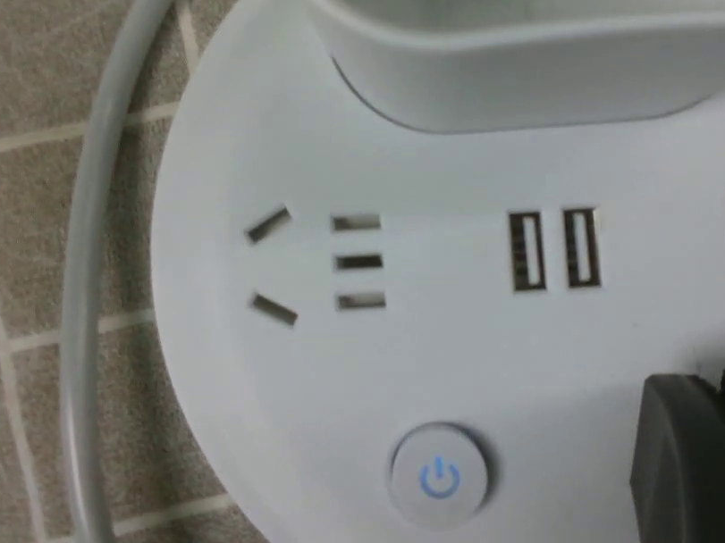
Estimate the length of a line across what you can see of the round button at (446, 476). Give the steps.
Actual size ≈ 1.4 cm
Opposite edges: (391, 476), (487, 476)
Apparent size = 487 − 391 = 96 px
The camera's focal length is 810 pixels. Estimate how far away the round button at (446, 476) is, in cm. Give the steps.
Distance = focal length × actual size ÷ apparent size = 810 × 1.4 ÷ 96 = 11.8 cm
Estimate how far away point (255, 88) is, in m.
0.127
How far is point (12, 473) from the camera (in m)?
0.152
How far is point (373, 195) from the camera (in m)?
0.125
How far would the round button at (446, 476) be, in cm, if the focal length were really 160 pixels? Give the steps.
Distance = focal length × actual size ÷ apparent size = 160 × 1.4 ÷ 96 = 2.3 cm
